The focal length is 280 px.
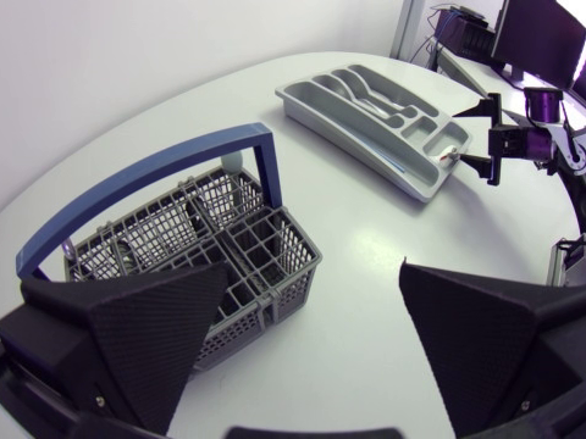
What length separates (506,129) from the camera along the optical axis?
303 millimetres

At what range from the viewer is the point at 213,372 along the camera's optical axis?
0.267m

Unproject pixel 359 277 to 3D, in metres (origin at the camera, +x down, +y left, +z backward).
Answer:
(0.076, -0.085, -0.346)

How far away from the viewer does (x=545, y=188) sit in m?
0.473

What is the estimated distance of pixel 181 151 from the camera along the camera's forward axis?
154 millimetres

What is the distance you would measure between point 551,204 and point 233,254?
696mm

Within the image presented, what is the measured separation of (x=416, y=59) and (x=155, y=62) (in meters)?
1.396

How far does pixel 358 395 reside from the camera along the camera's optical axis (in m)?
0.257

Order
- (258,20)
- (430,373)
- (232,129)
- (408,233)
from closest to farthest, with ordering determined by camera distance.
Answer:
1. (232,129)
2. (430,373)
3. (408,233)
4. (258,20)

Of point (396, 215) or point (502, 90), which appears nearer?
point (396, 215)

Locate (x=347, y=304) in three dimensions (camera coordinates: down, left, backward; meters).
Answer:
(0.105, -0.065, -0.324)

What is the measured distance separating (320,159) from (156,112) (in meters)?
0.393

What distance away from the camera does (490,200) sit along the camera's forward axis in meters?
0.438

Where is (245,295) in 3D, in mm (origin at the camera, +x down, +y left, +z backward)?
(62, 39, -218)

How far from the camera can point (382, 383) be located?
264 mm

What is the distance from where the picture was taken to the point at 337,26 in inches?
32.59

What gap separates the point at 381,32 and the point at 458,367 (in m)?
1.391

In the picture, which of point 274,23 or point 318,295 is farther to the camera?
point 274,23

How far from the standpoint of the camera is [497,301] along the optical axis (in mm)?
50

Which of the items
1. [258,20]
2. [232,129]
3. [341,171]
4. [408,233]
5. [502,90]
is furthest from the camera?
[502,90]

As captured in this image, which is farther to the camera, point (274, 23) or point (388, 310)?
point (274, 23)

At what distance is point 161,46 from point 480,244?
2.463ft

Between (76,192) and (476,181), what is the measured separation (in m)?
0.783
